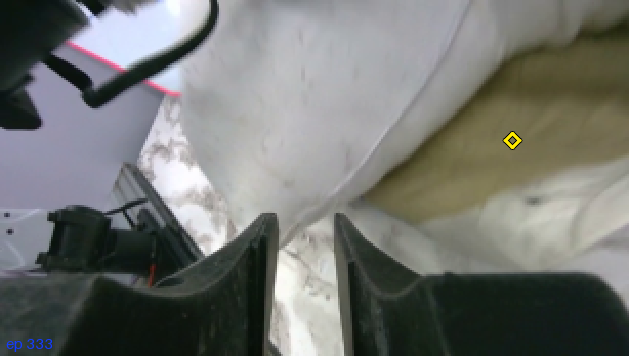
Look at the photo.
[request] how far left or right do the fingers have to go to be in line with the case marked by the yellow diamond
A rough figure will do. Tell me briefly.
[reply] Something like 12 cm right.
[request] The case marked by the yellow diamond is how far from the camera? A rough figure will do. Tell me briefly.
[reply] That's 19 cm.
